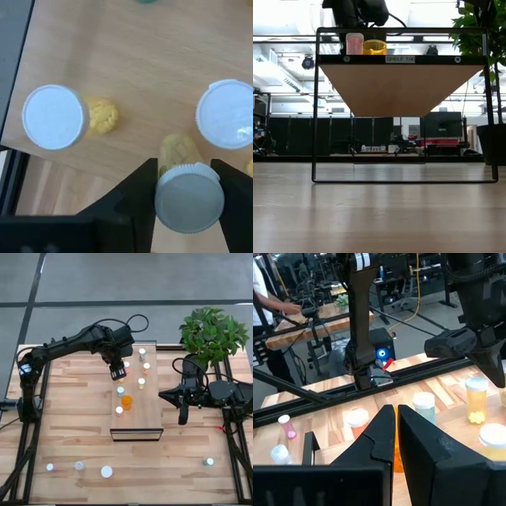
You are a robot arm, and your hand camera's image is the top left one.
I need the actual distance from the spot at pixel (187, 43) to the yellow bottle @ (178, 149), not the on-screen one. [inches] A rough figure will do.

3 in

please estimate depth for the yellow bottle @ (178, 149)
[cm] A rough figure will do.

11 cm

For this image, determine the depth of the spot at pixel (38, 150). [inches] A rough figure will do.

7 in

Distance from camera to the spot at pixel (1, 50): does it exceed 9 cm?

yes

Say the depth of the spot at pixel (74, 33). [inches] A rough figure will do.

6 in

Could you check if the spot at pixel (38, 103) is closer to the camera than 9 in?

yes

